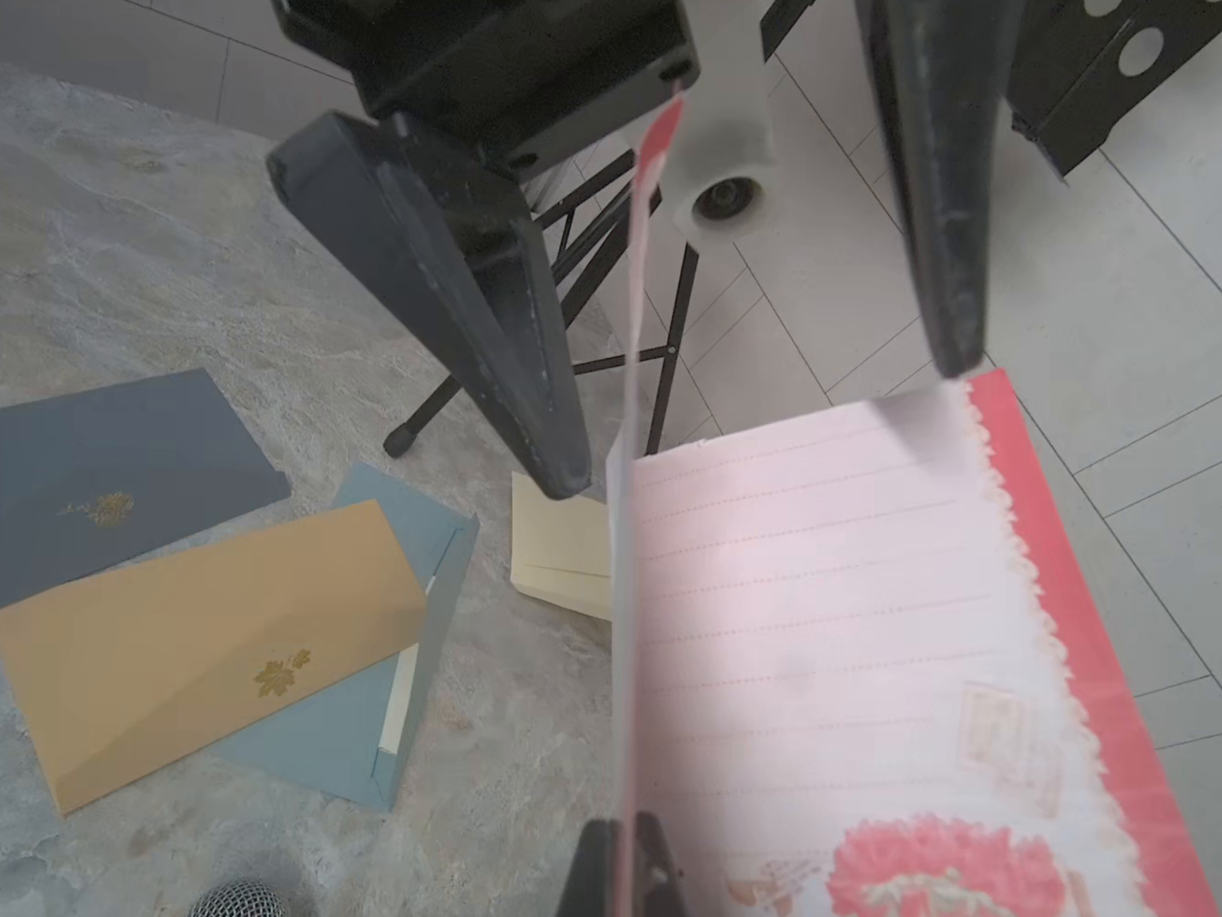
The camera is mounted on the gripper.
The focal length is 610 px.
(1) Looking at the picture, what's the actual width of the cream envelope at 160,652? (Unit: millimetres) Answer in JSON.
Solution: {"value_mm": 110}
